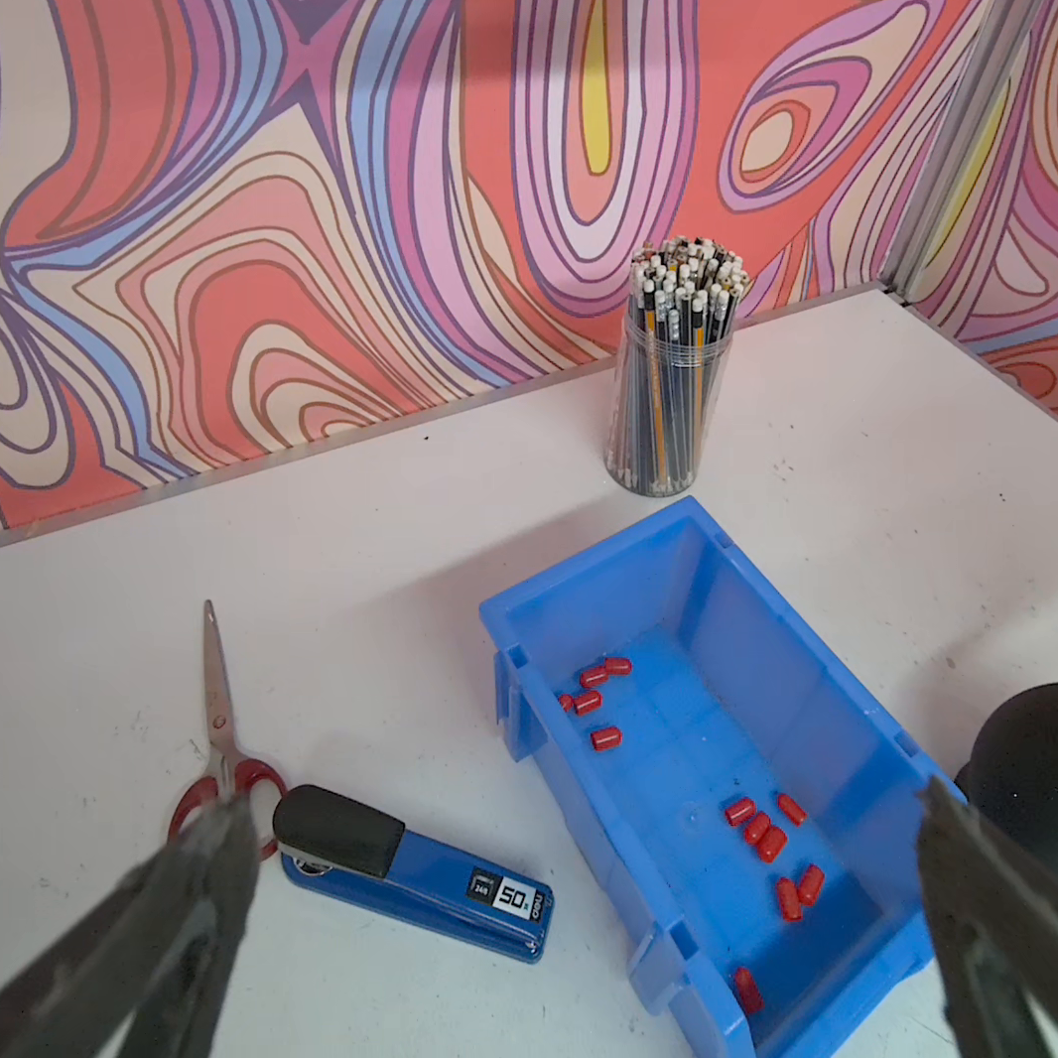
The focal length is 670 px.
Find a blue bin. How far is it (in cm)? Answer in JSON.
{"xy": [743, 711], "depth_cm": 43.7}
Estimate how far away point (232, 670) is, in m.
0.45
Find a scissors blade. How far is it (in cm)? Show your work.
Pixel: (220, 724)
Endpoints: (203, 615), (226, 758)
Apparent span = √((226 - 203)² + (758 - 615)²) = 145 px
Real span ≈ 9.9 cm
Depth = focal length · real span / apparent span = 670 · 9.9 / 145 = 45.7 cm
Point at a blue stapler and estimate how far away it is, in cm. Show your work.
Pixel: (352, 856)
Endpoints: (273, 825), (550, 917)
Apparent span = √((550 - 273)² + (917 - 825)²) = 292 px
Real span ≈ 14.5 cm
Depth = focal length · real span / apparent span = 670 · 14.5 / 292 = 33.3 cm
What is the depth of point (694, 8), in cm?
54.1
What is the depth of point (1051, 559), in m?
0.55
